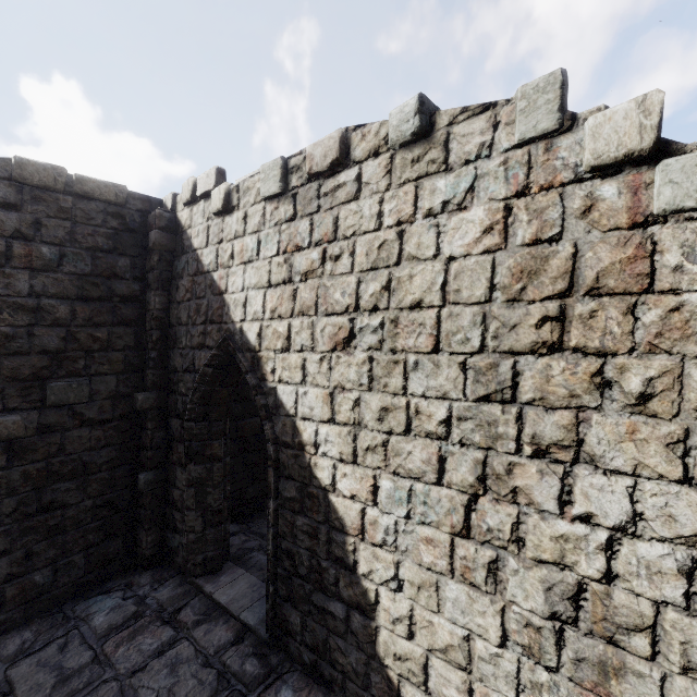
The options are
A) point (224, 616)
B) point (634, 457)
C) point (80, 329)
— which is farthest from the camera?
point (80, 329)

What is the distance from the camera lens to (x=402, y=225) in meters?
3.50

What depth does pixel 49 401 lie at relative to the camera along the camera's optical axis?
5352 mm

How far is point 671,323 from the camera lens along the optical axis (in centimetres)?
226

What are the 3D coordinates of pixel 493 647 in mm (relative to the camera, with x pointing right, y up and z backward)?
(1256, -2582, -3010)

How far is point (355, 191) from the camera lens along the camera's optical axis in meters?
3.88

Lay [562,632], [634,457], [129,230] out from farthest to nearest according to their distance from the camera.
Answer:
[129,230] > [562,632] > [634,457]

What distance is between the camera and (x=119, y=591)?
5.81 m

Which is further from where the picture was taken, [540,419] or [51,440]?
[51,440]

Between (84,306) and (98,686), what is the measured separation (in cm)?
518

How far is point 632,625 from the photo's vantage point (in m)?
2.42

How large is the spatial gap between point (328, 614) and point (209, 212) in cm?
595

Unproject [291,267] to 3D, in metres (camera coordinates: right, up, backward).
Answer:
(-0.73, 1.04, -4.46)

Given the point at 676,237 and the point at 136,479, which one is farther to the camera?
the point at 136,479

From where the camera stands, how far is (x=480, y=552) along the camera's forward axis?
305 cm

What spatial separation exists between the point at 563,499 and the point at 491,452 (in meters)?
0.59

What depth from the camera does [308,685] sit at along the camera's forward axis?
4.23 m

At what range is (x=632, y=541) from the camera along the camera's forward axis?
7.91ft

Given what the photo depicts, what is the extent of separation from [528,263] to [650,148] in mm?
967

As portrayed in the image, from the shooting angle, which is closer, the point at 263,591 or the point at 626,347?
the point at 626,347

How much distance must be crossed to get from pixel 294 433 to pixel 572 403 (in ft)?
10.2

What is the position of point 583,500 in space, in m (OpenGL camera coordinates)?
(1.74, -1.12, -2.58)

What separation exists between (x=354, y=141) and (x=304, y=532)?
4721mm
